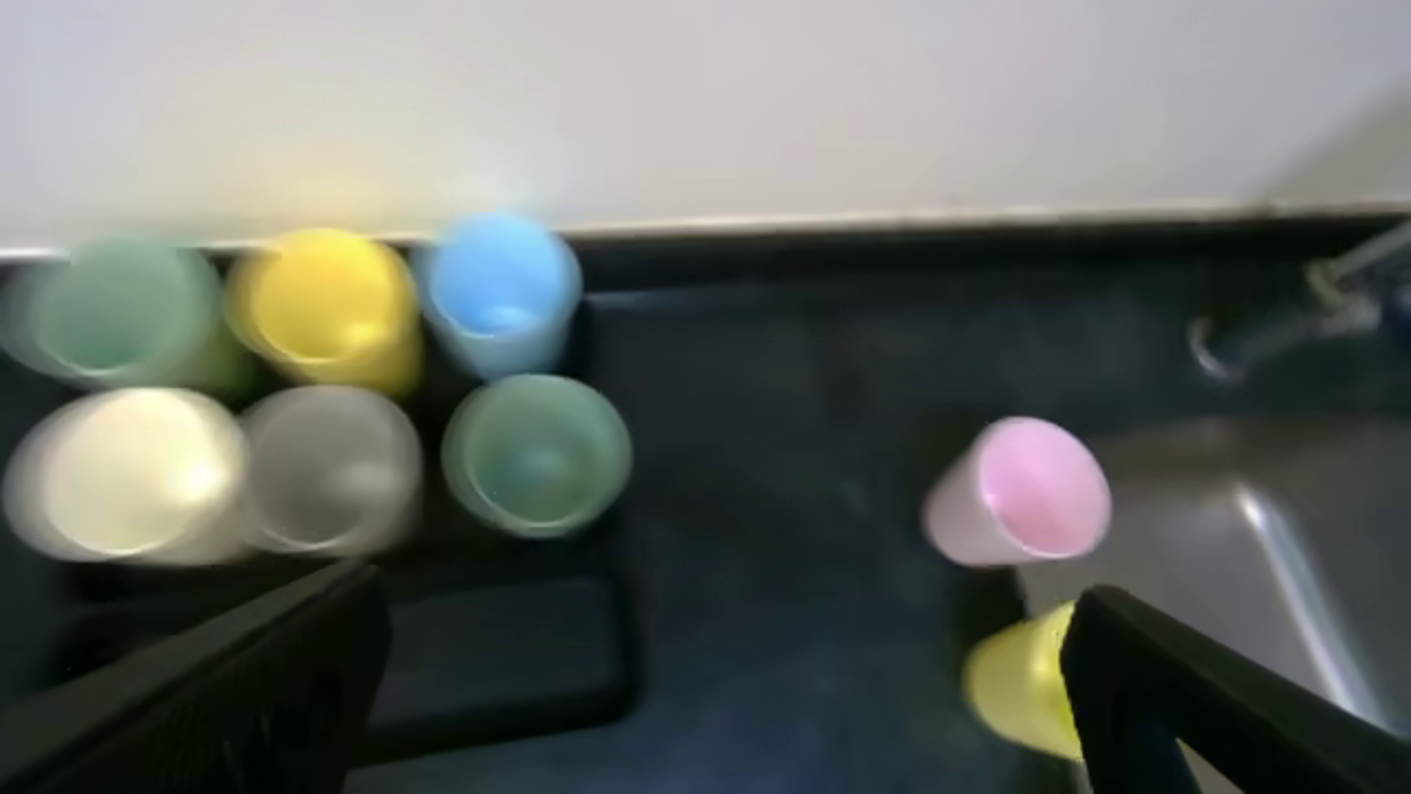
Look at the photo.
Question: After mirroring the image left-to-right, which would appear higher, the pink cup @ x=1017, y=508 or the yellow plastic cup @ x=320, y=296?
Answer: the yellow plastic cup

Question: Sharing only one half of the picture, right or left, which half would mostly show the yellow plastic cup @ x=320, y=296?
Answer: left

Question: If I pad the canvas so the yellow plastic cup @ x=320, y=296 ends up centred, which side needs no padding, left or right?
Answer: right

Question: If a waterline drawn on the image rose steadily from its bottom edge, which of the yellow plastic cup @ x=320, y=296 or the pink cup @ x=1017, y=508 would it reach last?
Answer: the yellow plastic cup

